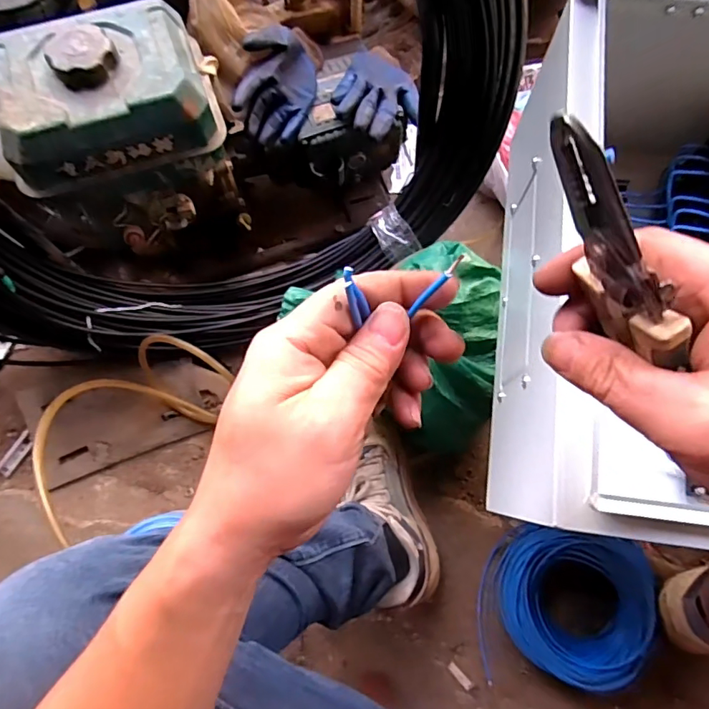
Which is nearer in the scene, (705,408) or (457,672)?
(705,408)

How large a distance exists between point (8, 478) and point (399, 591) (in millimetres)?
582

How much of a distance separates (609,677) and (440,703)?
0.213 metres

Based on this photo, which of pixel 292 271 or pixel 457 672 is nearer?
pixel 457 672

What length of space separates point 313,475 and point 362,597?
38.3 centimetres

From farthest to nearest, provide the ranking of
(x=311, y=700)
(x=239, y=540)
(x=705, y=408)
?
(x=311, y=700)
(x=239, y=540)
(x=705, y=408)

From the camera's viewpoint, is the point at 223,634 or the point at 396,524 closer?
the point at 223,634

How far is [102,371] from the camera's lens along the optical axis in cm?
71.7

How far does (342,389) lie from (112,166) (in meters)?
0.524

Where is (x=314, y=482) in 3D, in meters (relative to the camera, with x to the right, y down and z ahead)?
(-0.015, 0.047, 0.181)

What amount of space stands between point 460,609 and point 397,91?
0.757 m

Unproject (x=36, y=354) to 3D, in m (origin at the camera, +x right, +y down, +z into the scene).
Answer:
(-0.476, -0.001, 0.741)

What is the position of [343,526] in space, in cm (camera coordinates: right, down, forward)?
(-1.1, 17.3, 49.6)

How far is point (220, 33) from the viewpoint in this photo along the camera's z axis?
66.0 cm

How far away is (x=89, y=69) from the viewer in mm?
529

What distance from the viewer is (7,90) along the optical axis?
20.98 inches

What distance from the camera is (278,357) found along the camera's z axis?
194mm

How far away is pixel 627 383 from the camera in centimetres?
18.0

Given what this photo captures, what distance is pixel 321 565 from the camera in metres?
0.458

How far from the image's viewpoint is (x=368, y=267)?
0.752 m

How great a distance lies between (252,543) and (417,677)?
607 mm

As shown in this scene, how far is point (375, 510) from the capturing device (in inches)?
22.30

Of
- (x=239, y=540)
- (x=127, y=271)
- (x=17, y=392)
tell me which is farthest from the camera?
(x=127, y=271)
